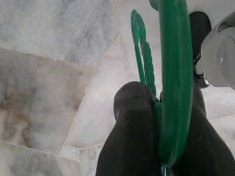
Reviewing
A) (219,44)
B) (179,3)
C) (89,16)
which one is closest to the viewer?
(179,3)

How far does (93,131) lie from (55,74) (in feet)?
0.69

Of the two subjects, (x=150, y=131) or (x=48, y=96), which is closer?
(x=150, y=131)

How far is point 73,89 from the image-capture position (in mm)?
703

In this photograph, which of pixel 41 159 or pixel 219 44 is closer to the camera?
pixel 219 44

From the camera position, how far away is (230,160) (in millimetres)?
58

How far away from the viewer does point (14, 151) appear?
830 millimetres

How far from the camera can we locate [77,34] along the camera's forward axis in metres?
0.65

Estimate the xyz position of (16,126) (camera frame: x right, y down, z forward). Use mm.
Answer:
(-330, 127, 790)

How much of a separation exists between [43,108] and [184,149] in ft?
2.39

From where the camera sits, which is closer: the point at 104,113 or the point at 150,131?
the point at 150,131

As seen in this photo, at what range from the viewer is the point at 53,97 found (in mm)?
725

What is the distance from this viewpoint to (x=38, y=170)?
0.83 metres

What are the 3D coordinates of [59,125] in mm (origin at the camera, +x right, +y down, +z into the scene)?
(-184, 121, 753)

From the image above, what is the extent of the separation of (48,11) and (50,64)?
15.1 cm

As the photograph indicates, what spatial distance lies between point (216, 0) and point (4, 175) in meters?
0.91

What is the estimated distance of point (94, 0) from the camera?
61.1cm

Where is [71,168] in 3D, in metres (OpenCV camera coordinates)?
(-0.156, 0.272, 0.799)

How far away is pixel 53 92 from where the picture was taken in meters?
0.72

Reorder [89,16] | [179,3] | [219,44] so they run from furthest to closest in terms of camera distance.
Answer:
[89,16]
[219,44]
[179,3]

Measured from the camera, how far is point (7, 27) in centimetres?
68.8

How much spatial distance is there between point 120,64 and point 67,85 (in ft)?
0.57

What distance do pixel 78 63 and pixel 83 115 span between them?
0.16 meters
